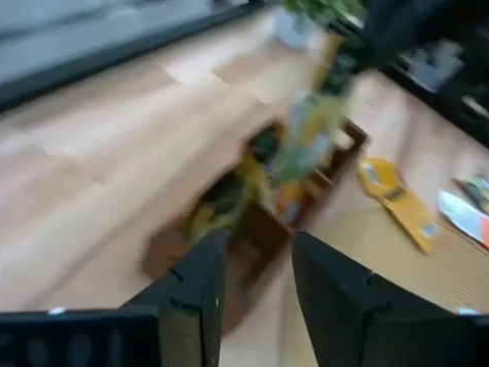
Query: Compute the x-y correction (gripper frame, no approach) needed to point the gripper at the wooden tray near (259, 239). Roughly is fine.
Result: 1cm to the right, 8cm down
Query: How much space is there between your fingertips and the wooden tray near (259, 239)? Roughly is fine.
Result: roughly 16cm
